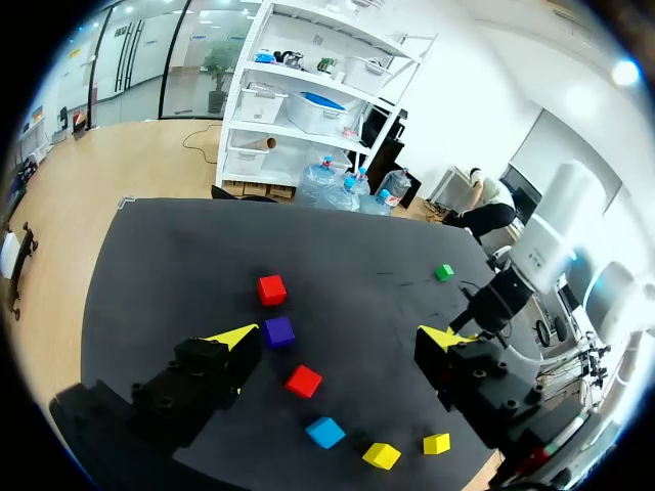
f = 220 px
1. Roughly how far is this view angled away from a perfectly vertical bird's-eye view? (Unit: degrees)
48
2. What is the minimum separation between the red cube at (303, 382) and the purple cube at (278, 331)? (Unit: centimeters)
3
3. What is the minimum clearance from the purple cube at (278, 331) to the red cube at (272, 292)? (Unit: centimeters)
3
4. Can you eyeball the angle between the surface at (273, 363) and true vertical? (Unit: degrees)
90
